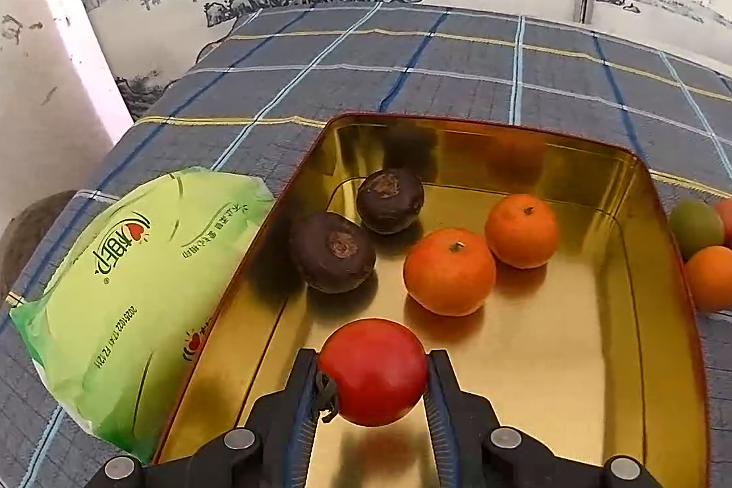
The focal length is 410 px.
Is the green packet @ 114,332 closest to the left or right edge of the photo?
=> left
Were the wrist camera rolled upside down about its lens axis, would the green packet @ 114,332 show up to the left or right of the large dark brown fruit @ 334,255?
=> right
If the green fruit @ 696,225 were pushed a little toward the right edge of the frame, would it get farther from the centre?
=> yes
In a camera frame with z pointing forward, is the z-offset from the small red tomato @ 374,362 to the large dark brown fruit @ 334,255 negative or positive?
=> positive
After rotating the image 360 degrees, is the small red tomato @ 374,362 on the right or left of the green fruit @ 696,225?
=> left
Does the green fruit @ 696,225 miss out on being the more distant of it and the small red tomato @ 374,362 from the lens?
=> no
